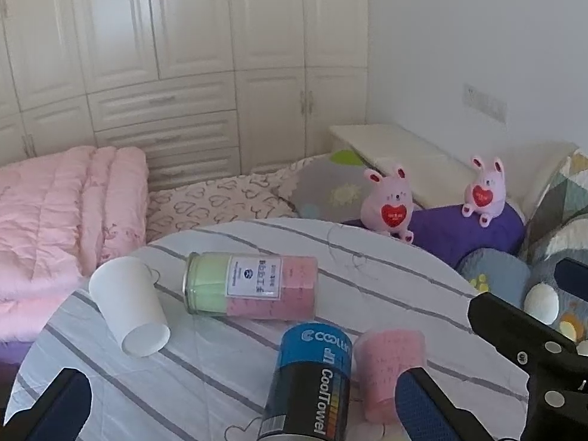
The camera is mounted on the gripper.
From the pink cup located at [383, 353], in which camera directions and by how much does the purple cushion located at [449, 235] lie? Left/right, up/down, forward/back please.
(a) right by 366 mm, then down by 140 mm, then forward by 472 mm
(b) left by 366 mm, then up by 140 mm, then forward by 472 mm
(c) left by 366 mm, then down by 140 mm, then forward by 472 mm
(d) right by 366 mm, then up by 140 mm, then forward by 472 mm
(d)
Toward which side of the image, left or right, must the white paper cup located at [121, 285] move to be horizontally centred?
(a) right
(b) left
(a)
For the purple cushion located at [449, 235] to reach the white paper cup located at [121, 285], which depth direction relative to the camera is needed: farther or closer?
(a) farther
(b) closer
(b)
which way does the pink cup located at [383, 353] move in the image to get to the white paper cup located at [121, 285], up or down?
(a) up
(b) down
(a)
